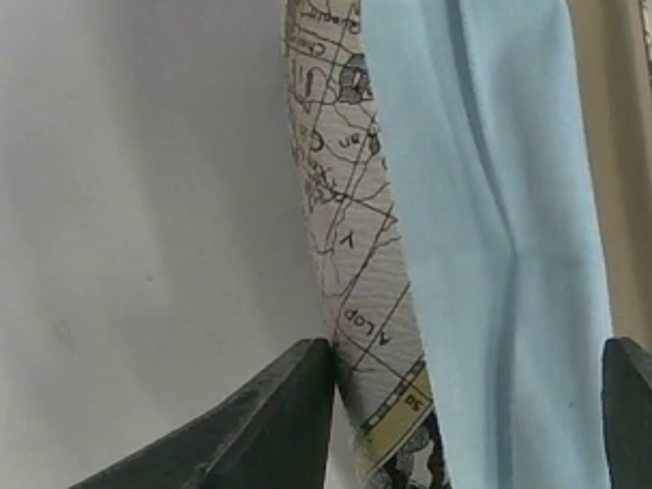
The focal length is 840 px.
Need depth of pixel (110, 275) from the camera.
[A] 17.7 centimetres [B] 4.0 centimetres [C] 8.4 centimetres [D] 1.9 centimetres
A
Camera distance of pixel (627, 166)?
[A] 12.7 centimetres [B] 17.9 centimetres
B
In this picture, how far from the camera is pixel (460, 16)?
[A] 16.7 centimetres [B] 8.0 centimetres
A
Find the distance between pixel (483, 101) and the camera.
[A] 27.3 centimetres [B] 16.6 centimetres
B
the depth at pixel (644, 140)?
[A] 17.7 centimetres [B] 7.1 centimetres [C] 28.1 centimetres [D] 11.2 centimetres
A
What is the depth value of pixel (84, 292)?
[A] 134.4 centimetres [B] 68.2 centimetres [C] 17.5 centimetres [D] 34.6 centimetres
C
